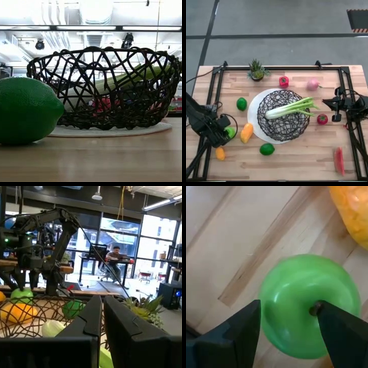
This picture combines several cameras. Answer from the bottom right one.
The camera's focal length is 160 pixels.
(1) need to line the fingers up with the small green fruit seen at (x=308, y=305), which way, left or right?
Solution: right
